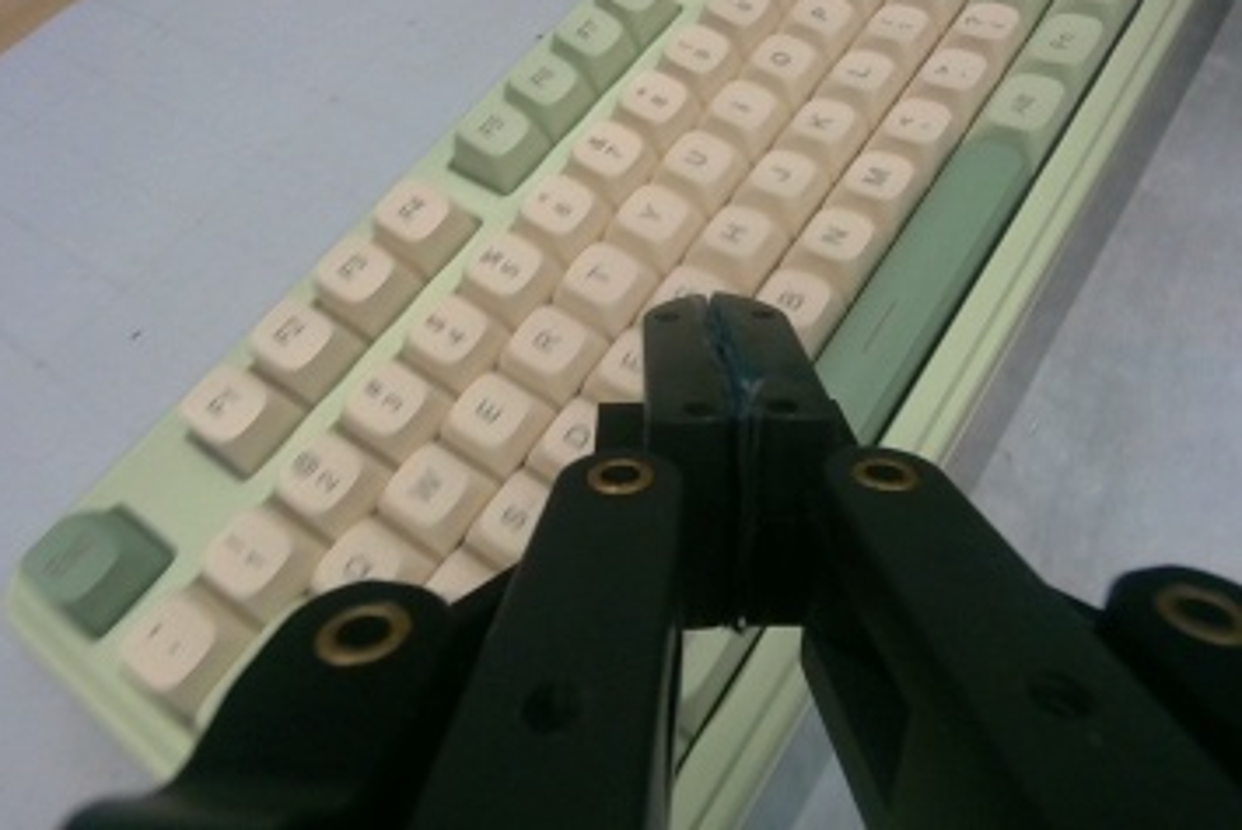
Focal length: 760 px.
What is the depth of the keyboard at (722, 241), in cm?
17.2
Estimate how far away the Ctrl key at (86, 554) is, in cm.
13.9
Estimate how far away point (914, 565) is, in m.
0.065
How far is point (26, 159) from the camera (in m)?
0.263
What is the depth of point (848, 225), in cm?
16.1
